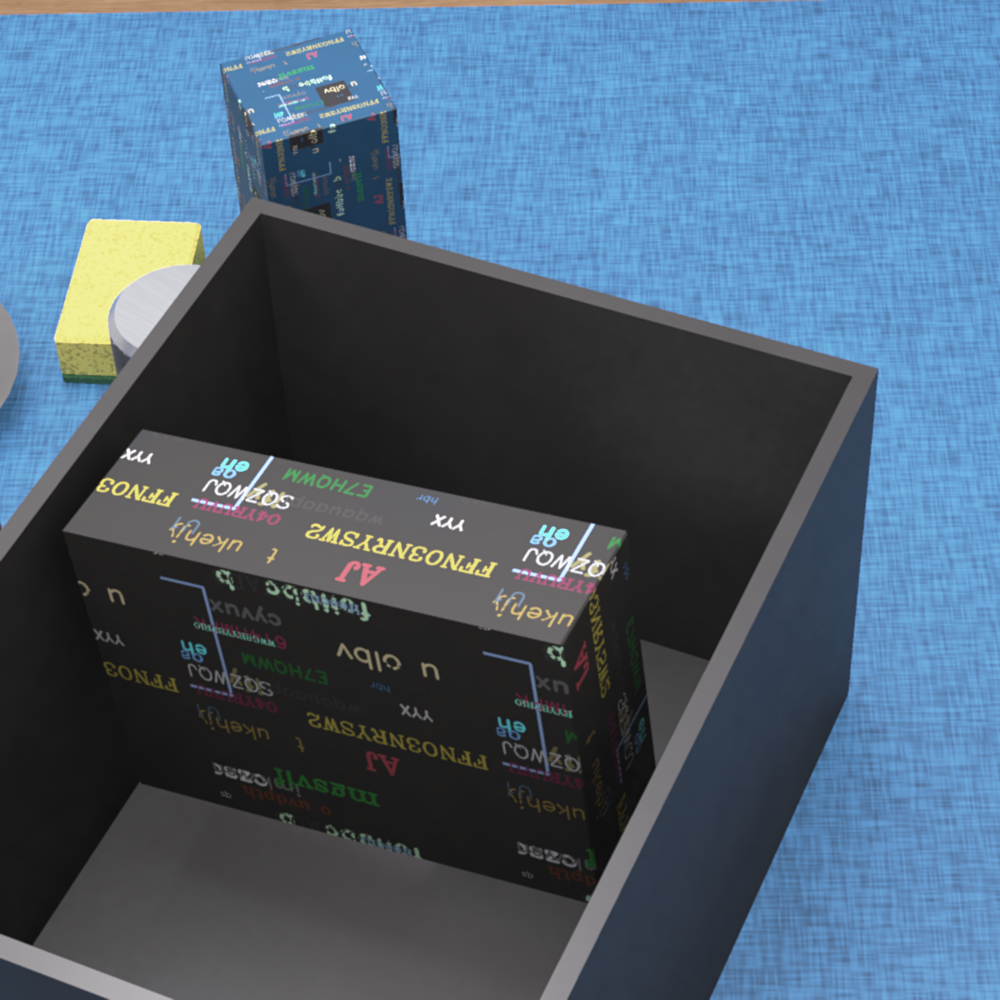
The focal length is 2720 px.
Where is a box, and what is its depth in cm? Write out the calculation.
Position in the image: (371, 658)
Endpoints: (86, 607), (650, 726)
Size in the image = sqrt((650 - 86)^2 + (726 - 607)^2) = 576 px
True size ≈ 24.1 cm
Distance from the camera = focal length * true size / size in the image = 2720 * 24.1 / 576 = 113.8 cm
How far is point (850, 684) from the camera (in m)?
1.320
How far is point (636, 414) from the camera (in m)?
1.226
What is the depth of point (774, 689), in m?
1.140
